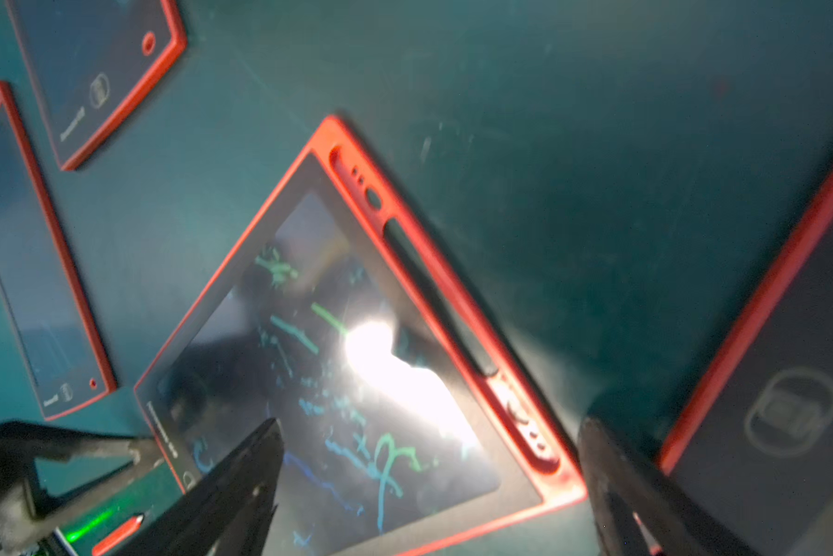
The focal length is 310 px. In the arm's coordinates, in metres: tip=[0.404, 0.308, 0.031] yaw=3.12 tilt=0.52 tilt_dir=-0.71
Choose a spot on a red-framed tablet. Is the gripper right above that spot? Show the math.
Red-framed tablet: at (62, 365)
Spot straight below the gripper: (458, 411)
Offset right in the image ≈ -0.326 m
Offset up in the image ≈ -0.048 m, after correcting for the viewing angle (in raw pixels, the point is above the landing spot)
Image right, in the arm's axes = (cos(yaw), sin(yaw)) = (cos(3.12), sin(3.12)) = (-1.000, 0.022)
Image up, in the arm's axes = (-sin(yaw), cos(yaw)) = (-0.022, -1.000)
Move = offset right * image right + offset up * image up = -0.326 * (-1.000, 0.022) + (-0.048) * (-0.022, -1.000) = (0.327, 0.041) m
Target = tip + move = (0.404, 0.308) + (0.327, 0.041) = (0.731, 0.349) m
Length of the move = sqrt(0.327^2 + 0.041^2) = 0.330 m
Lined up (within 0.02 m)? 0.330 >= 0.02, so no
